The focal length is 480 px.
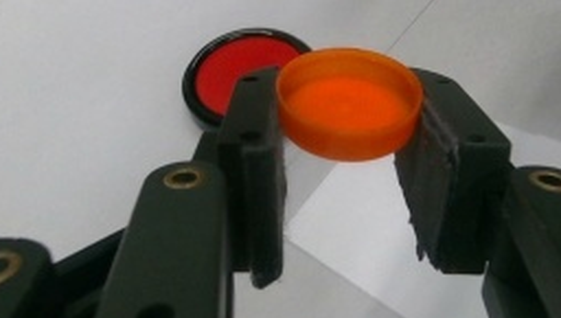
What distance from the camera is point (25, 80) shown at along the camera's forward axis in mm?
269

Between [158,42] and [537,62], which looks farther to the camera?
[158,42]

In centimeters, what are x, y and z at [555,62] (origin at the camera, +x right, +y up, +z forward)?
(14.4, 5.0, 23.8)

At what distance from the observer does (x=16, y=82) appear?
0.269 metres

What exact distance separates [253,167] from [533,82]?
0.209 metres

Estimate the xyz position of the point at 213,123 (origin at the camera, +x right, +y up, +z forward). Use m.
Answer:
(-0.031, 0.016, 0.224)

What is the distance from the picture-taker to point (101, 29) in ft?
0.944

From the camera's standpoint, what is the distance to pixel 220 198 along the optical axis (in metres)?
0.070

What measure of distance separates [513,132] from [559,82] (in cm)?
4.4

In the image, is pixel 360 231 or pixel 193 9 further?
pixel 193 9

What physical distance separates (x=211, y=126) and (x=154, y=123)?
0.117 ft

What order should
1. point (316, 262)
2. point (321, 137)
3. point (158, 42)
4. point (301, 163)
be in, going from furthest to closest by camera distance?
point (158, 42), point (301, 163), point (316, 262), point (321, 137)

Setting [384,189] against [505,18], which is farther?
[505,18]

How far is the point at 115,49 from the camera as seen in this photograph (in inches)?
10.89

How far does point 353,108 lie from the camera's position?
82 millimetres

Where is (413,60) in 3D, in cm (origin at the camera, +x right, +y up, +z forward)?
(7.1, 5.3, 25.0)

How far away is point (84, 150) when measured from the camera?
0.237 m

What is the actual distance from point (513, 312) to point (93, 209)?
19.0cm

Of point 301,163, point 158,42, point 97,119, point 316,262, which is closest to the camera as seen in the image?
point 316,262

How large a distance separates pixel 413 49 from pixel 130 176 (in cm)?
15.9

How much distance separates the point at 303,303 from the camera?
0.183 metres

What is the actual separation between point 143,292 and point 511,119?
213 millimetres

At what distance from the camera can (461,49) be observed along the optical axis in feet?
0.820
